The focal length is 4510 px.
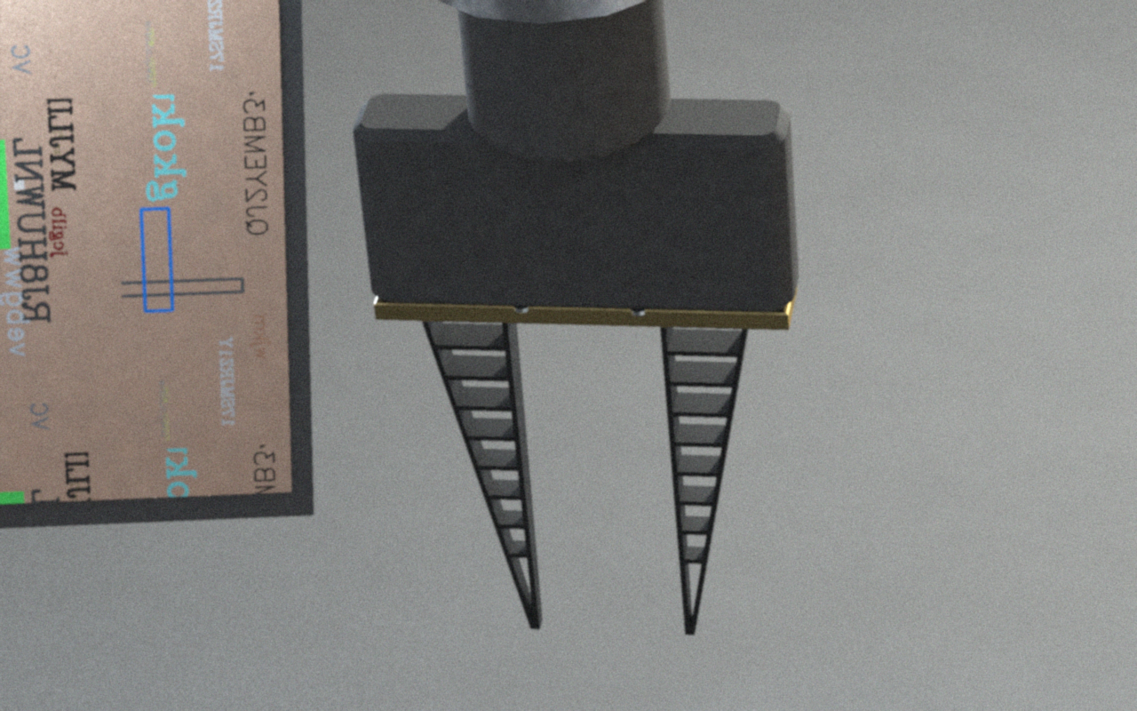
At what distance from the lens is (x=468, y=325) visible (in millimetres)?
1320

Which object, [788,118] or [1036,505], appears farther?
[1036,505]

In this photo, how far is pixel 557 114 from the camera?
1.235 meters

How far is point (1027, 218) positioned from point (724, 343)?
3.853ft

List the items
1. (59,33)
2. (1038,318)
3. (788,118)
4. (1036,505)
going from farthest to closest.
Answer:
(1038,318)
(1036,505)
(59,33)
(788,118)

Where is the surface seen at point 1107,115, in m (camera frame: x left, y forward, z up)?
(-0.310, 2.594, 0.138)

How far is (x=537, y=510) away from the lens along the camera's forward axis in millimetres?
2133

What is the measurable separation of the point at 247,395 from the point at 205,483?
4.3 cm

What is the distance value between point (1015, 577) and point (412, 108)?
2.794 ft

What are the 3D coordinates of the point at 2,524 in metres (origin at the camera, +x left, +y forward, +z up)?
(0.230, 1.833, -0.069)

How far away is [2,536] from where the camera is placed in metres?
2.108

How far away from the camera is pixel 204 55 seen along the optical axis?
5.762 feet

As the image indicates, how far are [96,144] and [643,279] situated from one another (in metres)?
0.532

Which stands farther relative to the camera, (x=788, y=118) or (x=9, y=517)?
(x=9, y=517)

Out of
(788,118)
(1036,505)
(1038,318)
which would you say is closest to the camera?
(788,118)

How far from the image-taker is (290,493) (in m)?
1.840

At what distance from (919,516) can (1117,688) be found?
182 millimetres

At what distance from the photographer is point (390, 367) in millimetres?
2279

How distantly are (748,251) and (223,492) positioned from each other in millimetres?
604

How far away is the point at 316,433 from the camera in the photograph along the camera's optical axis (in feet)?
7.248

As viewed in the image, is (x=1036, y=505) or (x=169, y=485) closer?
(x=169, y=485)

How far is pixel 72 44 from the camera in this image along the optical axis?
5.738 feet

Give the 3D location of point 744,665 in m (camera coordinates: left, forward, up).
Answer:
(-0.078, 1.996, -0.137)
